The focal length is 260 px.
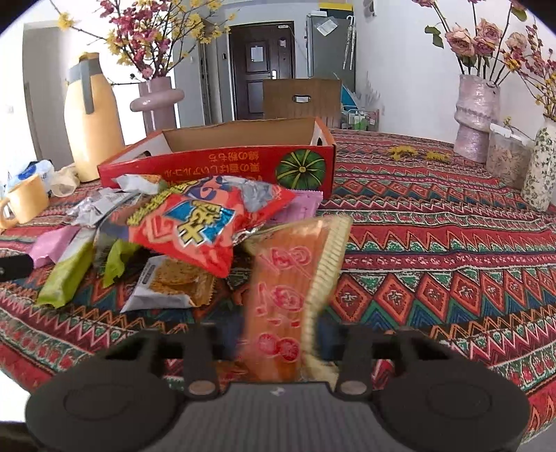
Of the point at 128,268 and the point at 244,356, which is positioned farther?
the point at 128,268

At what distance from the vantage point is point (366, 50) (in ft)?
5.896

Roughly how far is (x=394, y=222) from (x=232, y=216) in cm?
17.9

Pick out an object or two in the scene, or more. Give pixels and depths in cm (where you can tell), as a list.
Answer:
- red chip bag [205,226]: 16.2 cm
- red cardboard box [222,163]: 27.8 cm
- pink textured vase [476,115]: 43.7 cm
- patterned red tablecloth [434,250]: 22.1 cm
- clear cracker packet [170,282]
- long orange biscuit pack [288,288]: 12.5 cm

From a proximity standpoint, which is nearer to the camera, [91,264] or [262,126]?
[91,264]

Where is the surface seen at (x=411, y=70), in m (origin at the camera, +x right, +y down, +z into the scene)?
(0.735, -1.000, 1.026)

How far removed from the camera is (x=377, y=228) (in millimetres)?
253

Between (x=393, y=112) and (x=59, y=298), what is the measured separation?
1856 millimetres

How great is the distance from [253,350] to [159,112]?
627 millimetres

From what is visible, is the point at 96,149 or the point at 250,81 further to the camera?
the point at 250,81

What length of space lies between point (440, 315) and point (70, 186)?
0.656 m

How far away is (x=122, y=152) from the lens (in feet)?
1.101

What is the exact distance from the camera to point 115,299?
0.182 m

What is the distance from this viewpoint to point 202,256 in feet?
0.487

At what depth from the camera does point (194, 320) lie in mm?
167

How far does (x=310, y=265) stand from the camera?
5.19 inches

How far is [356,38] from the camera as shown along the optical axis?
2047 mm

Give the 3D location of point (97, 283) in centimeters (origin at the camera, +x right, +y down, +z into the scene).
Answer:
(-17.0, 3.0, 19.8)
